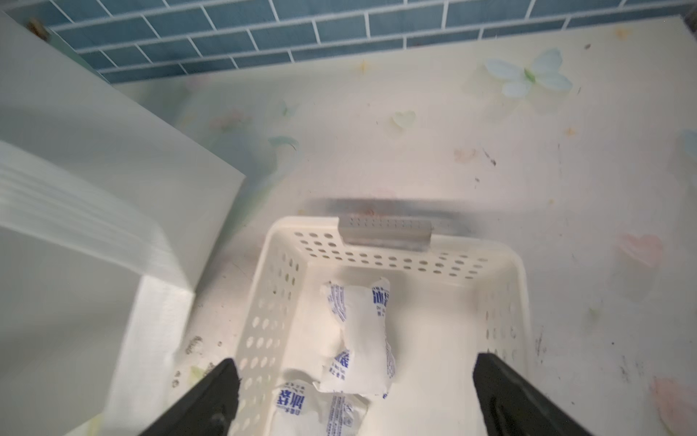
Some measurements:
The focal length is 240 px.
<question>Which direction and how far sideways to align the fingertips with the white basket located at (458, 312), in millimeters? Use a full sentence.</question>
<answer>The horizontal offset in the image from the tool tip to the white basket located at (458, 312) is 110 mm to the right.</answer>
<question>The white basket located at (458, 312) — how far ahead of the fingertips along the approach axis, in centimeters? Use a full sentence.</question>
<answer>The forward offset of the white basket located at (458, 312) from the gripper's fingertips along the gripper's pointing direction is 13.0 cm.</answer>
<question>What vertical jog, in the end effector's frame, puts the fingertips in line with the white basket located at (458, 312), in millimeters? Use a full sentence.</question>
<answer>The up/down move of the end effector in its own frame that lines it up with the white basket located at (458, 312) is 102 mm down.</answer>
